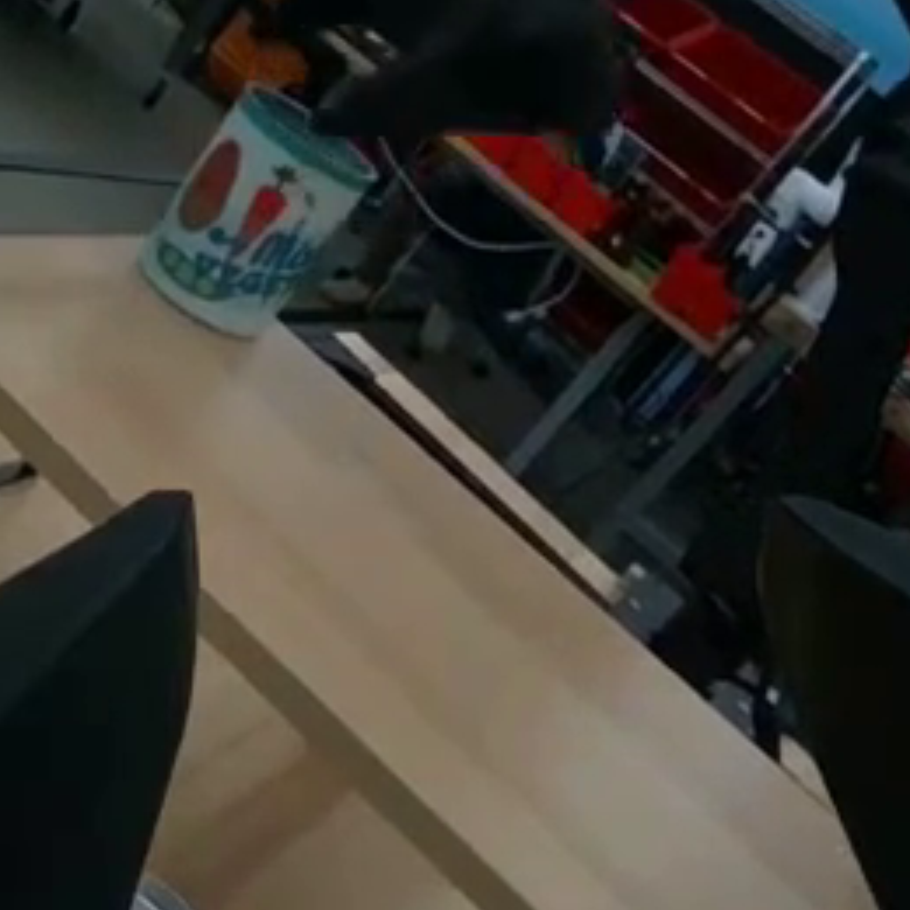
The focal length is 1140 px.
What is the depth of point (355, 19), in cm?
47.2
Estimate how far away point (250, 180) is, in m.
0.441
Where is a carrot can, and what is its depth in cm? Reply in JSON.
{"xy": [274, 187], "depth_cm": 44.1}
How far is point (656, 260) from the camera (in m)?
3.245
